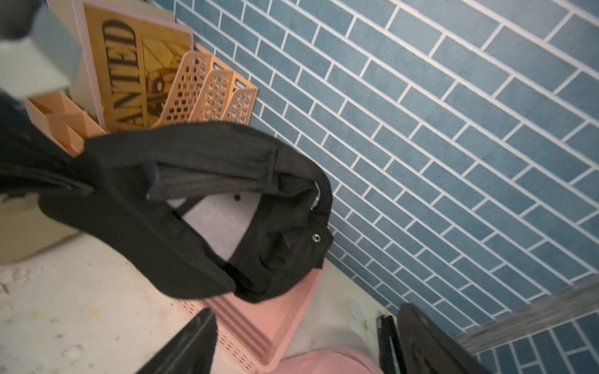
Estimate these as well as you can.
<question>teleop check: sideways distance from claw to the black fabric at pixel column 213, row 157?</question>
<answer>6.6 centimeters to the left.</answer>
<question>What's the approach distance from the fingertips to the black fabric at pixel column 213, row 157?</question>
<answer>8.5 centimeters.</answer>
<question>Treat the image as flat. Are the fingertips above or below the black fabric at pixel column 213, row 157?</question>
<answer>Below.</answer>
